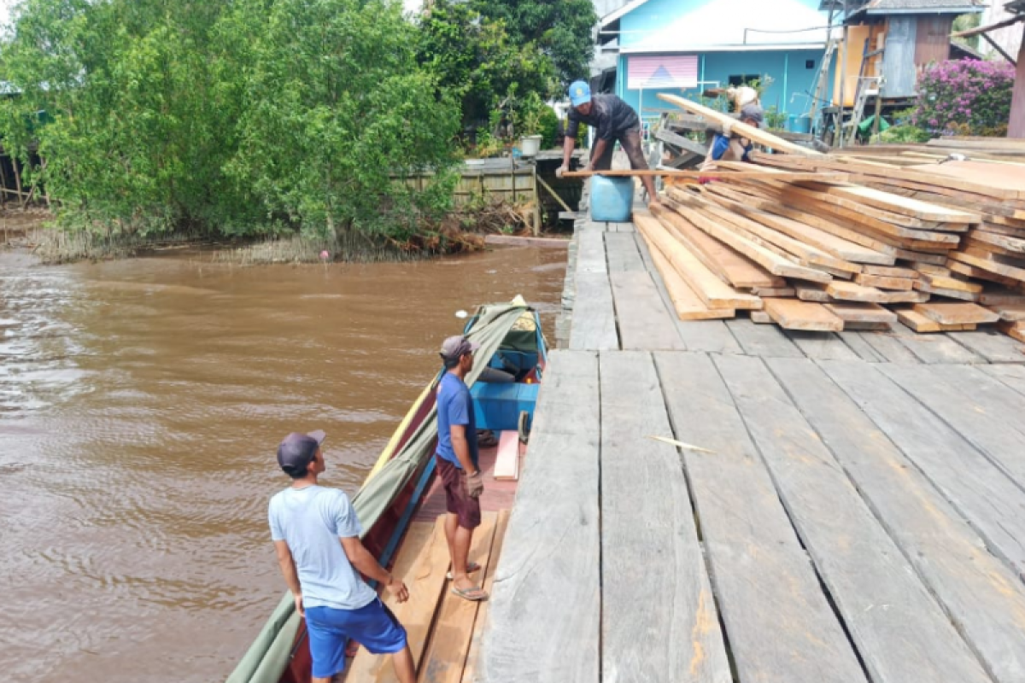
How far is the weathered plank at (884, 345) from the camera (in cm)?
422.7
